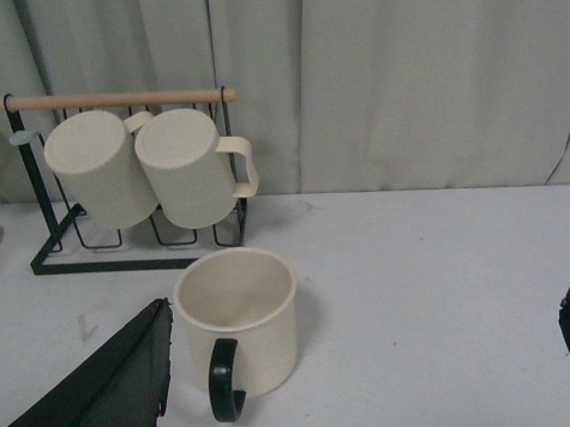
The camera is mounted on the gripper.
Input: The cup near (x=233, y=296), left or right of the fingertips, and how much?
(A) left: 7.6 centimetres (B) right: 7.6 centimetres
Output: (A)
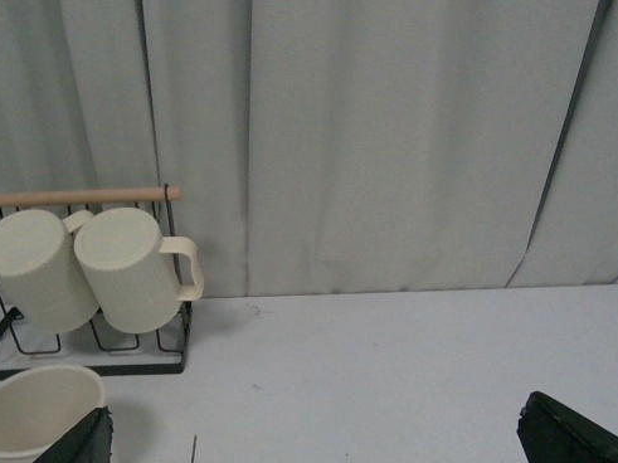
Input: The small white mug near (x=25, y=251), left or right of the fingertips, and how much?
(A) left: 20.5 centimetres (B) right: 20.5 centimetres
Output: (A)
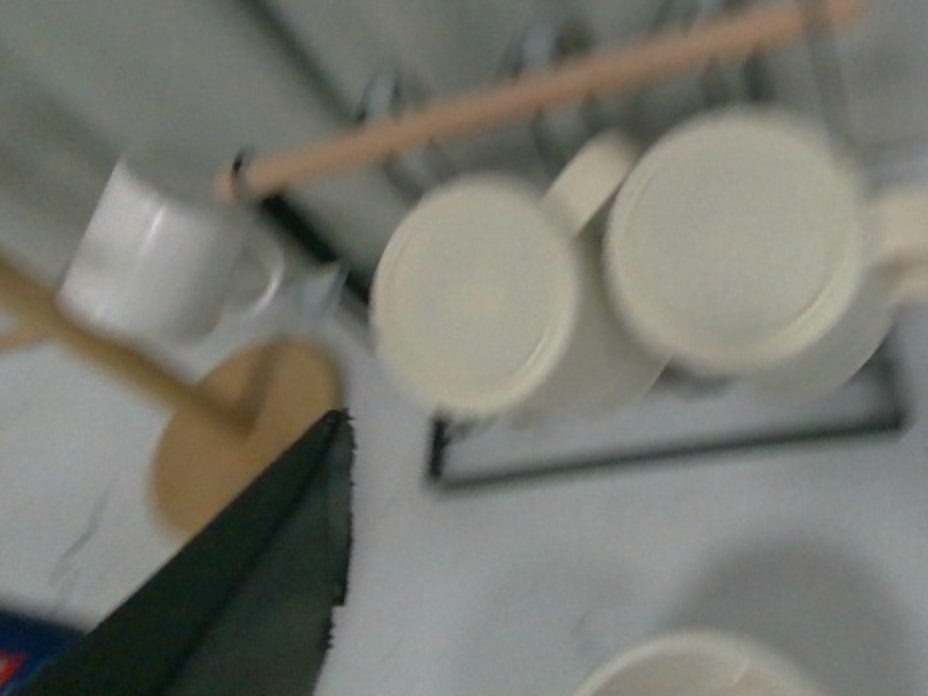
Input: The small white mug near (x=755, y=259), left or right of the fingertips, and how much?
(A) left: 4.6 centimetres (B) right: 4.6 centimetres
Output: (B)
